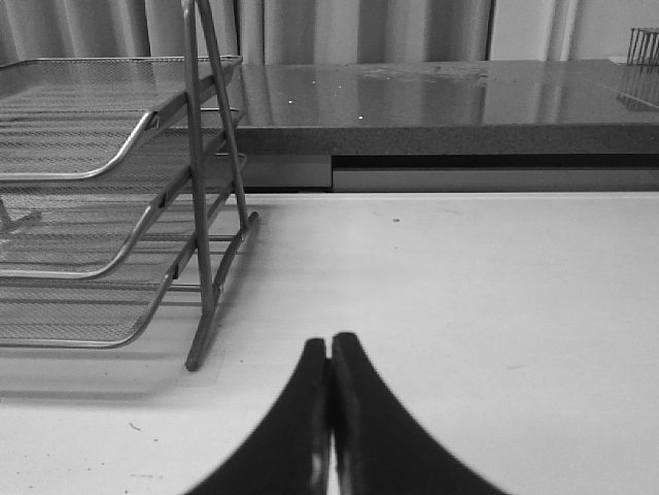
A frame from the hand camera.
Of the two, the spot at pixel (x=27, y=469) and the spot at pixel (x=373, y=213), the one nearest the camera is the spot at pixel (x=27, y=469).
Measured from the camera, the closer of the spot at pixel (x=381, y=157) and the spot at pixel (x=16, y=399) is the spot at pixel (x=16, y=399).
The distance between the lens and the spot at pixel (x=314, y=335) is 42.2 cm.
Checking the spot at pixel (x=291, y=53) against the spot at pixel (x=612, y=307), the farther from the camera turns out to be the spot at pixel (x=291, y=53).
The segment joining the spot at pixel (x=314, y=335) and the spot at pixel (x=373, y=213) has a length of 25.2 cm.
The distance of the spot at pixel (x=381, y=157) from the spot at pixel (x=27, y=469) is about 51.3 cm.
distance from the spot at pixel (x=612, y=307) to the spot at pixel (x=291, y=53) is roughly 99.6 cm
